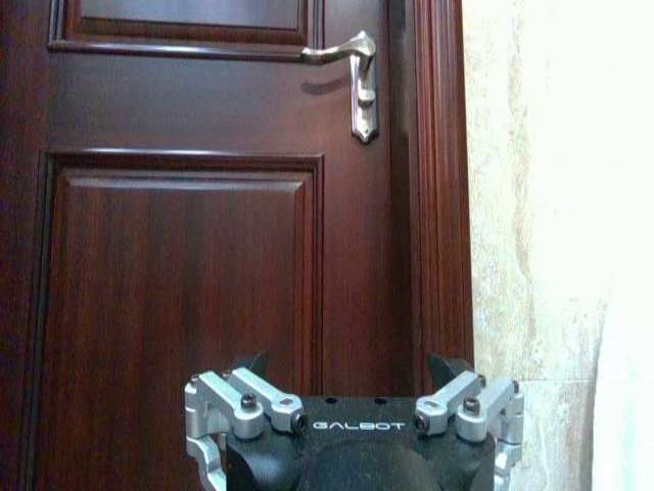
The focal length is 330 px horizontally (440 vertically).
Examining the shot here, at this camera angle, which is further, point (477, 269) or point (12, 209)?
point (12, 209)

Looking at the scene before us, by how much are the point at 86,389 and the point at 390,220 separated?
513 millimetres

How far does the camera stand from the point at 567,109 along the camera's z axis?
0.490 meters

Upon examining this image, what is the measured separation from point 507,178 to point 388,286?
0.695 ft

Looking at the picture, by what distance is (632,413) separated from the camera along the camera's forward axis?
0.457 meters

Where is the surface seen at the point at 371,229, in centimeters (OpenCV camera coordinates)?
(6.5, -2.2, 55.2)

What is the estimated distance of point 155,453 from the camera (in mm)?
501

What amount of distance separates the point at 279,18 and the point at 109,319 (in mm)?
461

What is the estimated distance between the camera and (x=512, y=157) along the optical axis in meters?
0.478

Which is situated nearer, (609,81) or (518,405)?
(518,405)

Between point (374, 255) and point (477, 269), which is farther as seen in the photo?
point (374, 255)

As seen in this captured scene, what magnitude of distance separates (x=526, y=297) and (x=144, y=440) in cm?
58.4

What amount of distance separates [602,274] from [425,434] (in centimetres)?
49.1

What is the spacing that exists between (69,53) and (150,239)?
0.266m

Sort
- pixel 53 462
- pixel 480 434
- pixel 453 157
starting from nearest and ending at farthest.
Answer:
1. pixel 480 434
2. pixel 453 157
3. pixel 53 462

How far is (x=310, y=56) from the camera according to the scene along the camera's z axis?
1.731ft

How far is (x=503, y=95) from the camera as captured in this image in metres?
0.486

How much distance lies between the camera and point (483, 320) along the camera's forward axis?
1.494 feet

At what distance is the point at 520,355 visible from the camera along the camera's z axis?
1.491ft

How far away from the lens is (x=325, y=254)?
544 mm

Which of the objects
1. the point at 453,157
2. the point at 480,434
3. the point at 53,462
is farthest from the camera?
the point at 53,462

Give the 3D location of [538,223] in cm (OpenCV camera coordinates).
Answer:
(29.3, -2.5, 47.2)

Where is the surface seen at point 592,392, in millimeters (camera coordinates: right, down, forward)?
(359, 151, 456)
